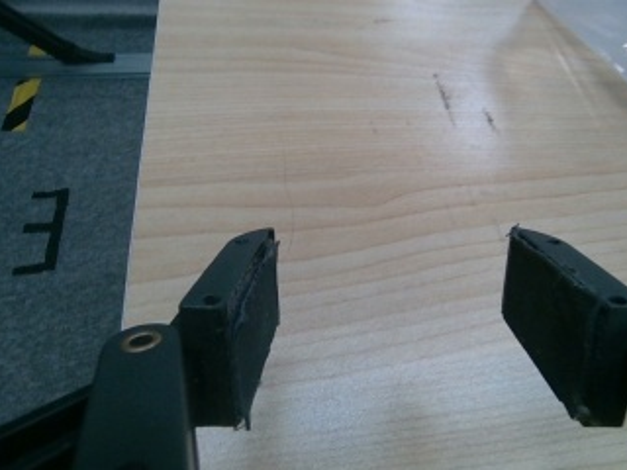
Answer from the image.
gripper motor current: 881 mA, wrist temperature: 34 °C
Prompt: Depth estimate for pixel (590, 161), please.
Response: Roughly 0.203 metres.

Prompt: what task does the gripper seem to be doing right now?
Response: it's hard to tell, since the gripper is just open with nothing between its fingers.

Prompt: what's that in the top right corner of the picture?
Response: it looks like a piece of clear plastic, maybe a bag or sheet.

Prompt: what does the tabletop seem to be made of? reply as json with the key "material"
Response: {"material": "wood or wood-look laminate"}

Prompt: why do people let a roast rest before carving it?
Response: resting helps the meat hold onto its juices when it's cut.

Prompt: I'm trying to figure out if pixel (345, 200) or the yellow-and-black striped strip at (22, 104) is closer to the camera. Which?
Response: Pixel (345, 200) is closer to the camera.

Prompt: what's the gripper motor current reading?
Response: the gripper motor current is 881 mA.

